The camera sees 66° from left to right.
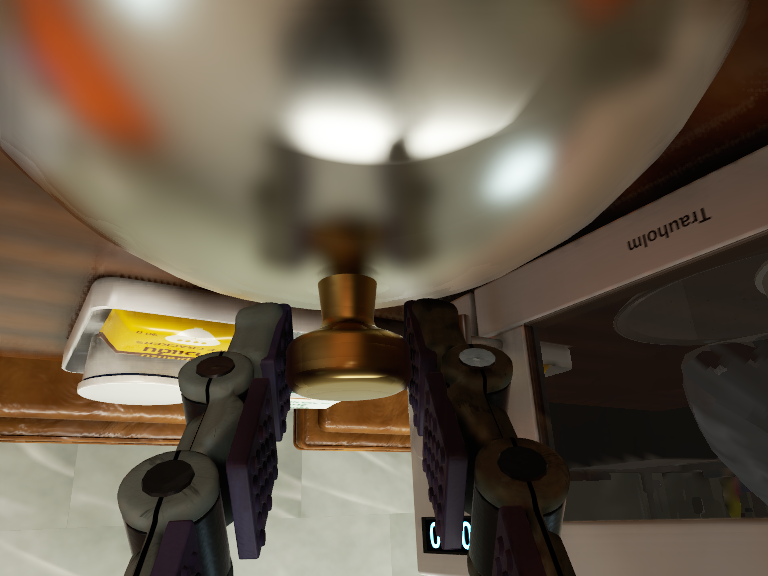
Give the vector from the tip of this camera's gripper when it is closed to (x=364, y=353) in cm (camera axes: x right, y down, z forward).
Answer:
(0.4, -0.7, -1.1)

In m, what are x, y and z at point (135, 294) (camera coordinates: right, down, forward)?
(-0.213, 0.006, 0.504)

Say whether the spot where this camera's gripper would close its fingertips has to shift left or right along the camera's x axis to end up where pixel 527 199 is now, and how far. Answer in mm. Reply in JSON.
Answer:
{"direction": "right", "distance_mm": 40}

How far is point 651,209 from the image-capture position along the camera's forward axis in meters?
0.388

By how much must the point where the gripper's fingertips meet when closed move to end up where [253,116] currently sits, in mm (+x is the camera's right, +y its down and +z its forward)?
(-15, -51, -34)

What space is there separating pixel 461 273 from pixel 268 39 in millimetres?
79

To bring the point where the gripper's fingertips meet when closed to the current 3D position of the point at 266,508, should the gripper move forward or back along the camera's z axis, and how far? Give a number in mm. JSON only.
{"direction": "back", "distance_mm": 30}

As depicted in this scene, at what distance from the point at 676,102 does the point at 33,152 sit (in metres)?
0.146

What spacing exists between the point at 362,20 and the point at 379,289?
0.073 m

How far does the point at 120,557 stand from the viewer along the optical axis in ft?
4.656

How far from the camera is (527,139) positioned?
0.116 meters

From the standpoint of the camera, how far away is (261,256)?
0.137 meters

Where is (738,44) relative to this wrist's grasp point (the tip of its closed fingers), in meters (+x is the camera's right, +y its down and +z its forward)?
(0.176, -0.136, 0.140)

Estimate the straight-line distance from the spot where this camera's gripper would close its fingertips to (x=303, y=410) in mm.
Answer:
1086

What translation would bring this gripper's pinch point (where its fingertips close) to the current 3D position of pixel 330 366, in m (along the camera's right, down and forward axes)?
(-0.003, -0.004, -0.012)

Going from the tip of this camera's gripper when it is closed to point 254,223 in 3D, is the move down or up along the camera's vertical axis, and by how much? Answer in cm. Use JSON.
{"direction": "up", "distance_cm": 3.5}

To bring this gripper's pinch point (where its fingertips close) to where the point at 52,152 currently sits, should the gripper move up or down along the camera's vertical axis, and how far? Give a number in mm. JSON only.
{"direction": "up", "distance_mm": 50}

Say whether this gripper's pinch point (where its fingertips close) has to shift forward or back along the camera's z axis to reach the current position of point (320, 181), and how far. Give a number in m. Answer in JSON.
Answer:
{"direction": "back", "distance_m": 0.024}

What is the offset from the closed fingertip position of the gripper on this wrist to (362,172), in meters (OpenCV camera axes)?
(0.004, -0.043, -0.025)

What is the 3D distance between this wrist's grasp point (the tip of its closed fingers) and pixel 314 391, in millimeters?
9
